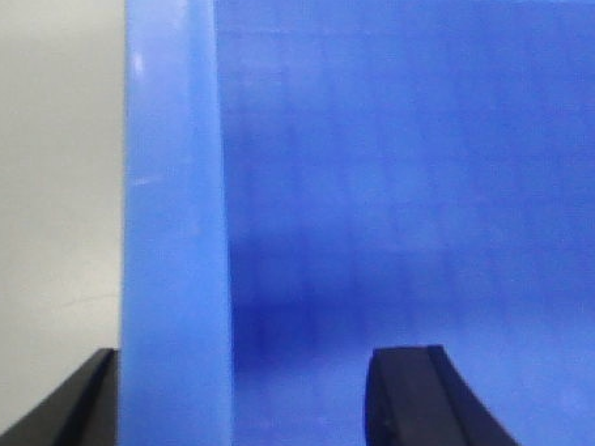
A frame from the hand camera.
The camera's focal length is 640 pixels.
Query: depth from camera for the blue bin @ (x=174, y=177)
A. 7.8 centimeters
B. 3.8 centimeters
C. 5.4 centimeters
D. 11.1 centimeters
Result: D
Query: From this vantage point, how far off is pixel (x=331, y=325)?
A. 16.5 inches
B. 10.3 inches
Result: B
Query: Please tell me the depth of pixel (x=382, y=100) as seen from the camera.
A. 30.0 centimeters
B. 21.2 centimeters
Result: A
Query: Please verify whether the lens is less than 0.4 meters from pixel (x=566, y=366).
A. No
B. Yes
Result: B
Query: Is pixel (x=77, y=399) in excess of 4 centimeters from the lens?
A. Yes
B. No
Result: A
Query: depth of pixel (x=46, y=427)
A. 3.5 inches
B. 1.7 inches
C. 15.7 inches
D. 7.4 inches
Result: A
